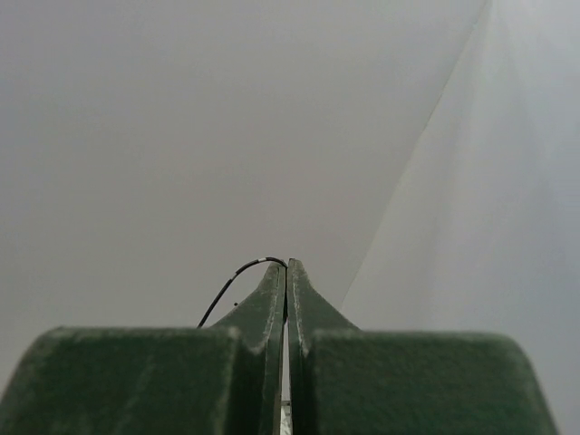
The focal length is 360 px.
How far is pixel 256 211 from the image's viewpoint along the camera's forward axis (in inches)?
25.66

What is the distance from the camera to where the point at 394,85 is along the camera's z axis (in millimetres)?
613

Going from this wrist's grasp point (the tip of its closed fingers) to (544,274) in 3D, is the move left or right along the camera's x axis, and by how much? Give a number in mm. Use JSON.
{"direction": "right", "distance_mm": 296}

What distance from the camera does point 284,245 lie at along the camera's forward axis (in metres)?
0.700

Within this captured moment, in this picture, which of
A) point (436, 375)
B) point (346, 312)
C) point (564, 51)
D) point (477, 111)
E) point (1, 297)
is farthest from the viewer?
point (346, 312)

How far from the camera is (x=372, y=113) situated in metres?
0.625

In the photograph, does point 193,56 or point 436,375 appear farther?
point 193,56

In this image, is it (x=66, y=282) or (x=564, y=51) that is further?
(x=66, y=282)

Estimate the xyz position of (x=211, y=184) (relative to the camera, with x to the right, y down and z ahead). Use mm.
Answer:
(-134, -63, 606)

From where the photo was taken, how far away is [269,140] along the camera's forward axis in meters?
0.599

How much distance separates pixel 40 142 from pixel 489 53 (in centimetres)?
69.1

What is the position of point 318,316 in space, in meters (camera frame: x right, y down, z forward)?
(0.007, 0.023, 0.086)

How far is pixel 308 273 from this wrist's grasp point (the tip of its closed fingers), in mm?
605

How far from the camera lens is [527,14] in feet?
1.635

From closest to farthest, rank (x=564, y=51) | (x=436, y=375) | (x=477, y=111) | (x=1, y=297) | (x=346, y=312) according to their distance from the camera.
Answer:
(x=436, y=375) < (x=564, y=51) < (x=477, y=111) < (x=1, y=297) < (x=346, y=312)

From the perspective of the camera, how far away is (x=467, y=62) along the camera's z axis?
0.591m

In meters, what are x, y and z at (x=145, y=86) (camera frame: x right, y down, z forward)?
(-0.211, -0.197, 0.515)

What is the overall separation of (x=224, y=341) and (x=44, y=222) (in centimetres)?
65.2

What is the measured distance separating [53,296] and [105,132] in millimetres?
313

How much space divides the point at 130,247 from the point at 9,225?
6.99 inches

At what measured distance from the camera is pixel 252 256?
27.21 inches

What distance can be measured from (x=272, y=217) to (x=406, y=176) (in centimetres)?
26.8

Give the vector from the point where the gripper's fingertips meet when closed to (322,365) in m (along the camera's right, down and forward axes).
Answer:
(0.004, -0.006, -0.117)

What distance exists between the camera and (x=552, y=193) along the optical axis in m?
0.416

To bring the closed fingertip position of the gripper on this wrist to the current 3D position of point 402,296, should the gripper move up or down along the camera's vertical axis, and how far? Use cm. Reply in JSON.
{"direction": "down", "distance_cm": 11.3}

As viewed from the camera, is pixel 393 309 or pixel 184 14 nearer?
pixel 184 14

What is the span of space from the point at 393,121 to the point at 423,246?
0.751 ft
